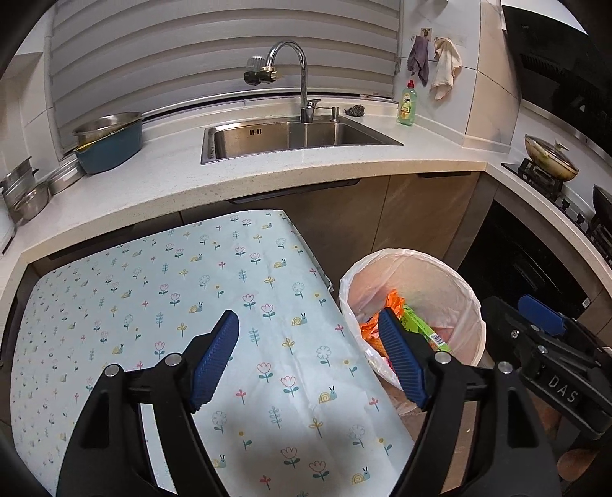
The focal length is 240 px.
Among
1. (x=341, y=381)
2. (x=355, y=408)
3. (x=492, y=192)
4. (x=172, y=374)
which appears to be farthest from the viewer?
(x=492, y=192)

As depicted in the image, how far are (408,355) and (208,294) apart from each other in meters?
0.28

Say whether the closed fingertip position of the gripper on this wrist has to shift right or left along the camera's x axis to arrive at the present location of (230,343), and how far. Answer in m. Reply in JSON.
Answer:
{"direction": "left", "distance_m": 0.036}

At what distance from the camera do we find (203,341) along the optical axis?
0.08 m

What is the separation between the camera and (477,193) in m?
0.76

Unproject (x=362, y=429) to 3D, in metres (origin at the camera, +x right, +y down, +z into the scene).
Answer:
(0.055, 0.179, 0.176)

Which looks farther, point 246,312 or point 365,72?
point 365,72

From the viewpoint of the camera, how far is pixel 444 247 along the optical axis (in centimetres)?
97.0

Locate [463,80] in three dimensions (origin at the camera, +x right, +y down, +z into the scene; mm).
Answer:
(634, -682, 608)

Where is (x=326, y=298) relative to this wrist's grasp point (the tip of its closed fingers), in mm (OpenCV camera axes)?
(27, 31, 172)

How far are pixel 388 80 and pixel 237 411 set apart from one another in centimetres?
139.1

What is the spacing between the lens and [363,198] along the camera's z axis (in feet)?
1.92

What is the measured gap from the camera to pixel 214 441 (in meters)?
0.16

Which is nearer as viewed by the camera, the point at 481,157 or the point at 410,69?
the point at 481,157

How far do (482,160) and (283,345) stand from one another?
0.92 m

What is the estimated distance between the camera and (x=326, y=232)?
2.030 ft

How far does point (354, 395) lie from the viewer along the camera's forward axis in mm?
205

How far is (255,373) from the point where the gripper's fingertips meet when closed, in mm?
146

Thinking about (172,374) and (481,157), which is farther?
(481,157)

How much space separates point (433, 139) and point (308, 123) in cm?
50.1

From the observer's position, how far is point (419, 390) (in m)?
0.06

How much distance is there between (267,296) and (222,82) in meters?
0.90

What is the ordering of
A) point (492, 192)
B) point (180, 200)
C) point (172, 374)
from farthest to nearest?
point (492, 192) → point (180, 200) → point (172, 374)

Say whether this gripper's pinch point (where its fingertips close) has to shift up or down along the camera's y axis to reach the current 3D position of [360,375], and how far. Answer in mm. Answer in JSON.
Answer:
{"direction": "down", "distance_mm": 102}

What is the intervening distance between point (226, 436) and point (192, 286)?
8.30 inches

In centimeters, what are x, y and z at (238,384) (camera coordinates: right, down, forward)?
(-7.2, 14.5, 21.2)

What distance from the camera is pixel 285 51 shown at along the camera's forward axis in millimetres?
725
